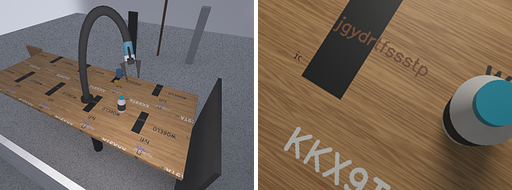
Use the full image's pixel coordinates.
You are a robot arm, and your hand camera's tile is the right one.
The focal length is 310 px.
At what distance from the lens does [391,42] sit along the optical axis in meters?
0.34

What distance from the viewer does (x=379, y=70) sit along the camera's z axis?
1.099ft

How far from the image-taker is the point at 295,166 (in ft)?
1.07

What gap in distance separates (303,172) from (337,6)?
0.18 metres

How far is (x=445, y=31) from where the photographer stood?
0.34 metres

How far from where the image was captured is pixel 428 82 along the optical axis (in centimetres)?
32.8

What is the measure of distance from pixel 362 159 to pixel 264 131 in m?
0.11

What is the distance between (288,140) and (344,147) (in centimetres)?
6.1

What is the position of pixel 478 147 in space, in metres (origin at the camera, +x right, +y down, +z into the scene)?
(0.092, 0.051, 0.313)

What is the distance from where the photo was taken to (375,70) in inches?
13.20

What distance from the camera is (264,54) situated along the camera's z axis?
0.35 metres

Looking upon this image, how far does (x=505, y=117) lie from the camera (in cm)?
20.3

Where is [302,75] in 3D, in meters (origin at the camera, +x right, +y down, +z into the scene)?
(-0.090, -0.021, 0.341)

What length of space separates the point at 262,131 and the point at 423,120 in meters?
0.17

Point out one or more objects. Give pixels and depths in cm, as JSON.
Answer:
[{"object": "bottle", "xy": [483, 112], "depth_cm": 20.4}]
